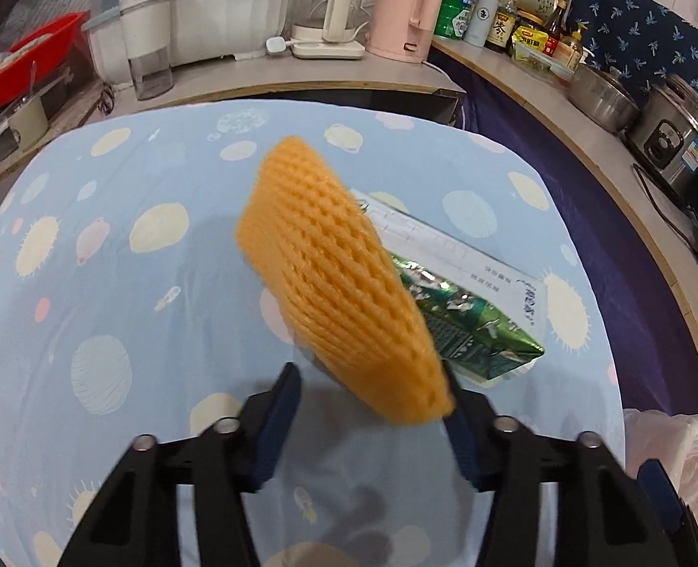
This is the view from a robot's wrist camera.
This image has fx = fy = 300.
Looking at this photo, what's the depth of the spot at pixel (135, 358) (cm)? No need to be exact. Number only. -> 13
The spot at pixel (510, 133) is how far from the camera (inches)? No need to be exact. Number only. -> 19
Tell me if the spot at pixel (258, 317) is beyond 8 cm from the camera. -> Yes.
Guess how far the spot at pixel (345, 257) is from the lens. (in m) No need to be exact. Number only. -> 0.09
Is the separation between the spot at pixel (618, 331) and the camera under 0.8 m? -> Yes.
